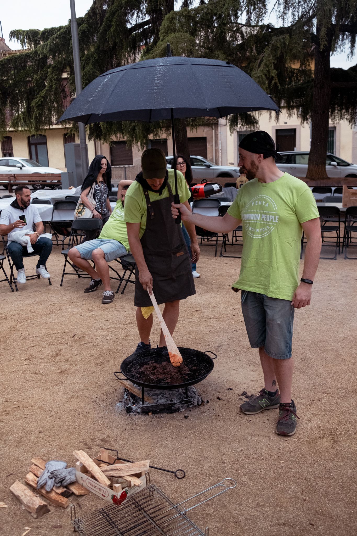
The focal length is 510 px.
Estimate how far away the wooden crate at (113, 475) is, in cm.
270.3
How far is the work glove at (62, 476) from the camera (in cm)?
281.6
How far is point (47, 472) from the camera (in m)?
2.83
